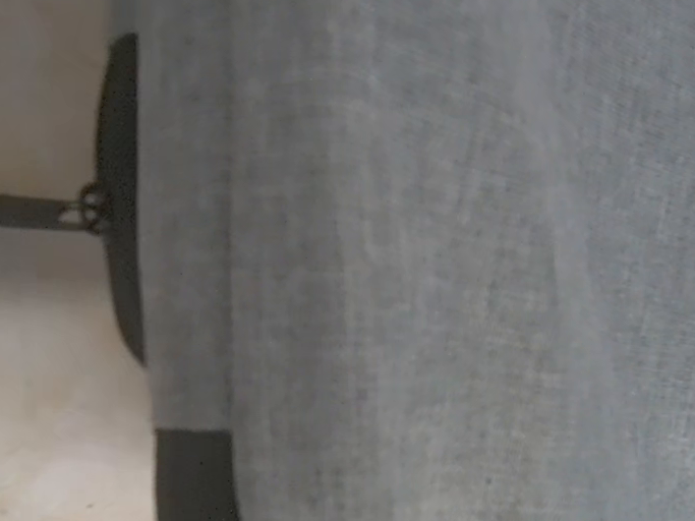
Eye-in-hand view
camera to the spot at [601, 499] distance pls Looks like 9.6cm.
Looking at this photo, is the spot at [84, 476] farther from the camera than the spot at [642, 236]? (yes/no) Yes.
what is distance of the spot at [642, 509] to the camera Estimated at 10.4cm.
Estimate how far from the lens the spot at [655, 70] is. About 10.3cm from the camera.
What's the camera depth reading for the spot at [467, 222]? I'd estimate 7.5cm.
